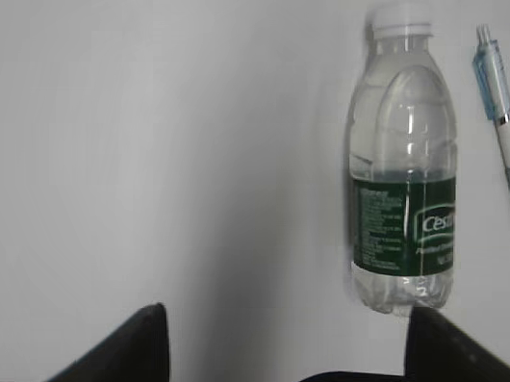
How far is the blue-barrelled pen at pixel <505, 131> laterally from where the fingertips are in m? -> right 0.143 meters
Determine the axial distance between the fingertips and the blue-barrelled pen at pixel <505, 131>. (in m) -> roughly 0.203 meters
